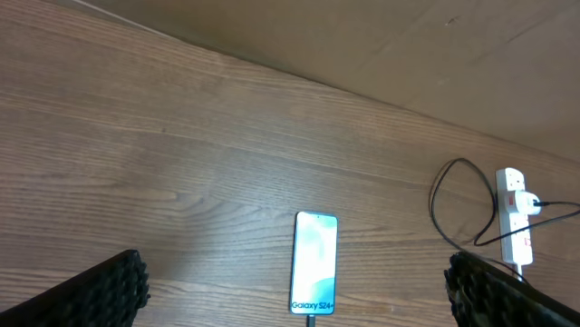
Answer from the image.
the move, not forward, that aims the claw at the phone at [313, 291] (meters)? A rough figure will do. Answer in a sentence.
Answer: The in-plane displacement between the gripper axis and the phone amounts to 0.04 meters to the right and 0.32 meters down.
how much further does the gripper need to advance to be level with the phone
Use meters. A rough figure will do. Answer in a sentence.
Answer: Counting only the direction the gripper points, the phone is ahead of the jaw tips by 0.26 meters.
